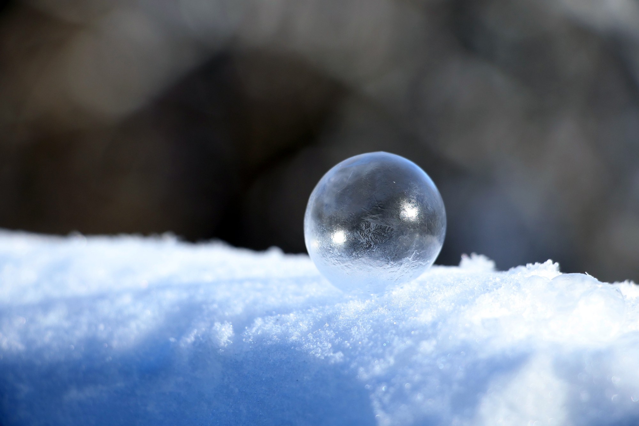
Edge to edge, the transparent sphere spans 4.0 cm.
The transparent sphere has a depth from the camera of 16.0 cm.
